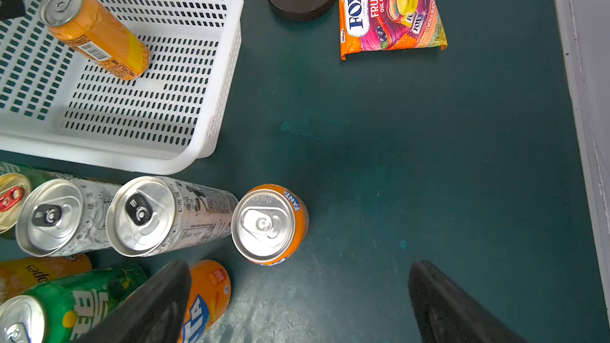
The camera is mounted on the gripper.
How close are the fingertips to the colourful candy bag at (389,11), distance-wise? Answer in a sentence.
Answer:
It measures 14.6 inches.
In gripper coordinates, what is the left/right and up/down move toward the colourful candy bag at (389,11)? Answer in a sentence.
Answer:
Move 5.5 inches to the right and 4.0 inches up.
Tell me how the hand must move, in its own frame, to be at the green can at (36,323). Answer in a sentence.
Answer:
In the end effector's frame, the offset from the fingertips to the green can at (36,323) is 8.3 inches to the left, 4.6 inches down and 1.7 inches forward.
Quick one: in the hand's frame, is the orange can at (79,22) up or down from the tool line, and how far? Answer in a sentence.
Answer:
The TCP, moving up or down in the gripper frame to center on the orange can at (79,22), needs to go 3.5 inches up.
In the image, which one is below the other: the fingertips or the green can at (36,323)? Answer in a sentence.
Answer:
In the image, the green can at (36,323) is below the fingertips.
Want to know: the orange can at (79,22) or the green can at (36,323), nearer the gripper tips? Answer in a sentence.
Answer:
Closer one's the green can.
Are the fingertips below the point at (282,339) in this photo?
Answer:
No.
